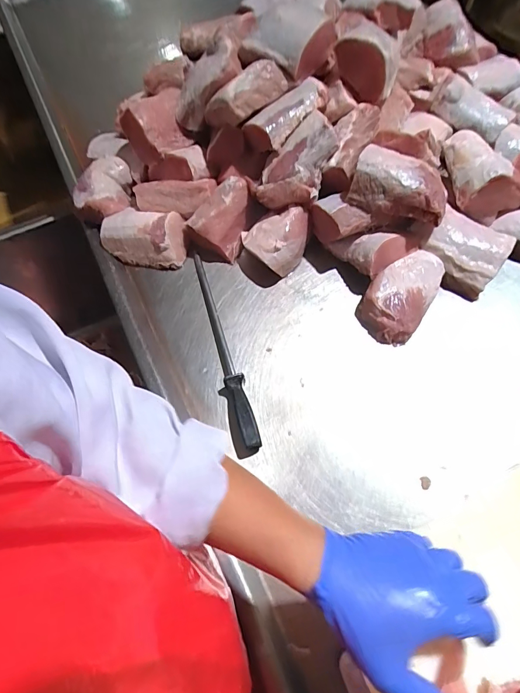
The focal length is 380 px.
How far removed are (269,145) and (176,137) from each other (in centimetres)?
21.4

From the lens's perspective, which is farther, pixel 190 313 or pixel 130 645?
pixel 190 313

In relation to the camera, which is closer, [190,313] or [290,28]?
[190,313]

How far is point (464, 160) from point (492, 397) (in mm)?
443

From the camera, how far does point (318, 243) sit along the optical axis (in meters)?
0.789

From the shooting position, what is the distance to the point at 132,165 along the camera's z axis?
33.14 inches

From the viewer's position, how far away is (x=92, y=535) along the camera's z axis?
0.672ft

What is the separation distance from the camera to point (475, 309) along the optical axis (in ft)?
2.277

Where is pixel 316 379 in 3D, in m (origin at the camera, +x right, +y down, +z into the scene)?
(0.098, 0.057, 0.654)

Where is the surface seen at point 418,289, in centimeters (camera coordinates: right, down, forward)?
(27.7, -10.0, 66.2)

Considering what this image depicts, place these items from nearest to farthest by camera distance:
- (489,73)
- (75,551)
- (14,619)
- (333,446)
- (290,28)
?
(14,619)
(75,551)
(333,446)
(290,28)
(489,73)

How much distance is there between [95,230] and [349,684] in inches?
33.03

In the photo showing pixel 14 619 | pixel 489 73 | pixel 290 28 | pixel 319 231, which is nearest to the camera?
pixel 14 619

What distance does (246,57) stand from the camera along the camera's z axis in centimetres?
82.2

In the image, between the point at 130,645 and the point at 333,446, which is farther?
the point at 333,446

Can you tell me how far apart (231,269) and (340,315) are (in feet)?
0.766

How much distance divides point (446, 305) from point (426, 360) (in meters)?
0.116

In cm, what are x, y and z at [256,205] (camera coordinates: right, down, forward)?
(-0.7, -27.7, 74.7)

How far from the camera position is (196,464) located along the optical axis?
30.5 cm

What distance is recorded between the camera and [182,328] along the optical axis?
0.694m

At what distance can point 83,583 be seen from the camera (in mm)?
195

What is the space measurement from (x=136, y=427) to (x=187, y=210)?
1.783ft

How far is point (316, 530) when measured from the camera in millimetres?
313
